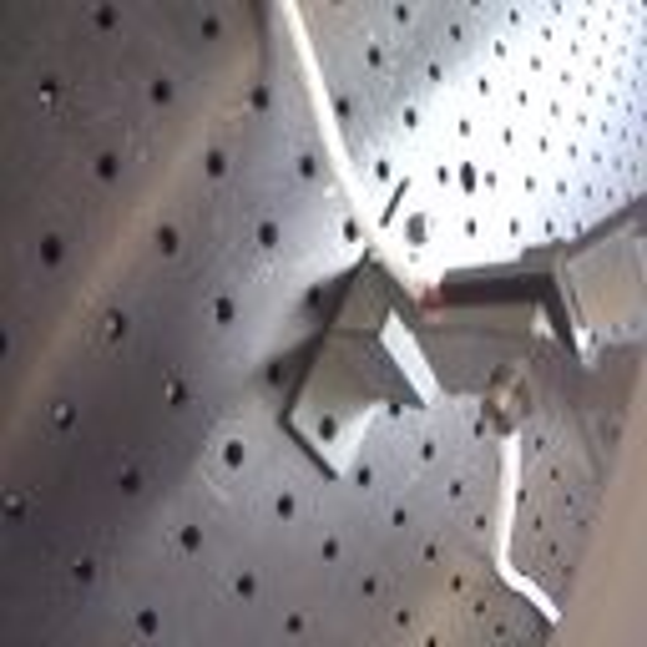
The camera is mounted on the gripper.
What's the distance from my viewpoint to pixel [558, 68]?
Answer:
It's roughly 28.1 cm from the lens.
Which has more distance from the camera: pixel [331, 32] or pixel [492, 63]?
Answer:
Probably pixel [492, 63].
Pick the nearer of pixel [17, 497] and pixel [169, 32].
Answer:
Should be pixel [17, 497].
